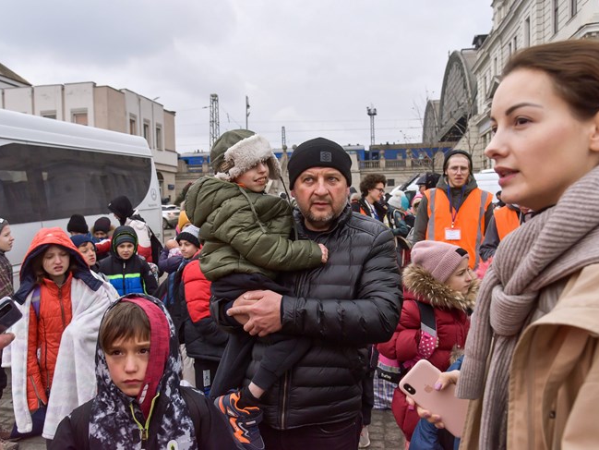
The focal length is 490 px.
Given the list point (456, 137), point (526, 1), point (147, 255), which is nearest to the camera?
point (147, 255)

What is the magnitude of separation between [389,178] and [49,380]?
46.5 meters

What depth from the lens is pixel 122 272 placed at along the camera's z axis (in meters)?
5.71

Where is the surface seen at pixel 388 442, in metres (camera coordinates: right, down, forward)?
(0.82, 2.00, 4.51)

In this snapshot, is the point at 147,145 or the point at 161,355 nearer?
the point at 161,355

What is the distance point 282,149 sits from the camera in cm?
4766

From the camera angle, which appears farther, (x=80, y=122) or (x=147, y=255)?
(x=80, y=122)

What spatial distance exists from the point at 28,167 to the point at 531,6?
112ft

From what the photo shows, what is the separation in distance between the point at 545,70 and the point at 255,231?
60.2 inches

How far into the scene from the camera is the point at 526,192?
120 centimetres

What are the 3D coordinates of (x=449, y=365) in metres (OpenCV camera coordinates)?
(0.96, 0.90, 3.14)

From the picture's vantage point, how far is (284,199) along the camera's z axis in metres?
2.77

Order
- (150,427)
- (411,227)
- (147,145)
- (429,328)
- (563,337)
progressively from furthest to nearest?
(147,145) > (411,227) > (429,328) > (150,427) > (563,337)

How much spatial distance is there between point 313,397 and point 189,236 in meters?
3.60

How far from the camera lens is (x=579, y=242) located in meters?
1.07

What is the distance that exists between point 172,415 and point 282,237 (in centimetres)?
97

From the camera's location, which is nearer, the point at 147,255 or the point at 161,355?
the point at 161,355

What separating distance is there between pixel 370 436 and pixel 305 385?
2.76 m

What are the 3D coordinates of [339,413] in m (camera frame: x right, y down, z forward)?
(0.19, 0.89, 2.29)

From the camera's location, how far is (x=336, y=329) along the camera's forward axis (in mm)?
2147

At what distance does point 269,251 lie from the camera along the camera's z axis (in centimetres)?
232

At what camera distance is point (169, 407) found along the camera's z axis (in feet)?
7.31

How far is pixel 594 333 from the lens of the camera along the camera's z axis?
3.06ft
